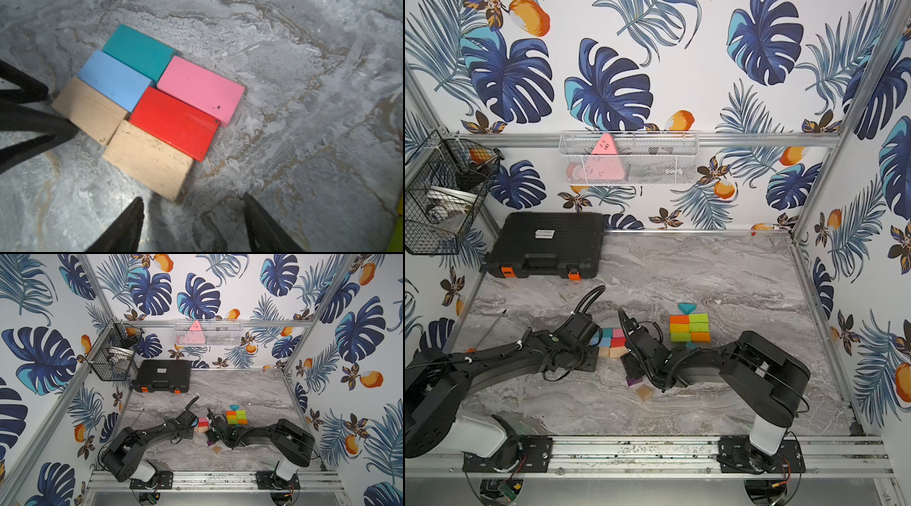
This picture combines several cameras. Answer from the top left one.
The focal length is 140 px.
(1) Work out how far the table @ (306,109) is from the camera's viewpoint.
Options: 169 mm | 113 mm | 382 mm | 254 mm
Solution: 113 mm
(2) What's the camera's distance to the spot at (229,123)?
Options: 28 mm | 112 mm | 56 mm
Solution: 112 mm
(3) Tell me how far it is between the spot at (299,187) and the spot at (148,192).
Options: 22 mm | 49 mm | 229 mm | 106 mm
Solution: 106 mm
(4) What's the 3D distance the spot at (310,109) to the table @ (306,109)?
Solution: 3 mm
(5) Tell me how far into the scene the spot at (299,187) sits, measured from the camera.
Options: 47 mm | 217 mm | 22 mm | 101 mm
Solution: 101 mm
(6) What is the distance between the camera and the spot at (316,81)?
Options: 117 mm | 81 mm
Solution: 117 mm
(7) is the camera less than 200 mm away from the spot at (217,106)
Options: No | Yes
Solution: Yes
